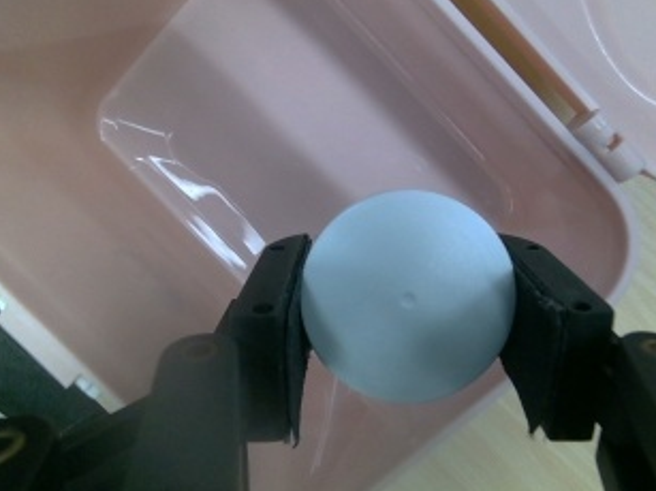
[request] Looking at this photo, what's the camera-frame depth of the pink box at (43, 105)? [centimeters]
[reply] approx. 22.7 cm
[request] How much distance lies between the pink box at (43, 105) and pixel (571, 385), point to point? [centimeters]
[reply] approx. 24.9 cm
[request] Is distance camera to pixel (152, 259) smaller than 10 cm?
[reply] no
